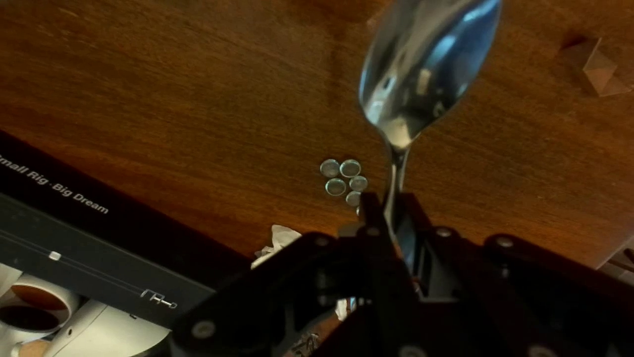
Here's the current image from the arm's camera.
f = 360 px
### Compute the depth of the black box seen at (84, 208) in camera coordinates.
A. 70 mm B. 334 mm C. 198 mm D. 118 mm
B. 334 mm

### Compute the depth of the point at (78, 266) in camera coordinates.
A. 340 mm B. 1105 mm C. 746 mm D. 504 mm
A. 340 mm

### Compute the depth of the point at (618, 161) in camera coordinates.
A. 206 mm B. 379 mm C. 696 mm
B. 379 mm

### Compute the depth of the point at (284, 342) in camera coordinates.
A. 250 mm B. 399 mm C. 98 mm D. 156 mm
C. 98 mm

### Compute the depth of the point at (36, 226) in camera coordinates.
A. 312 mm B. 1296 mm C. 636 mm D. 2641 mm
A. 312 mm

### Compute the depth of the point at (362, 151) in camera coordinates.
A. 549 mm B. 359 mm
B. 359 mm

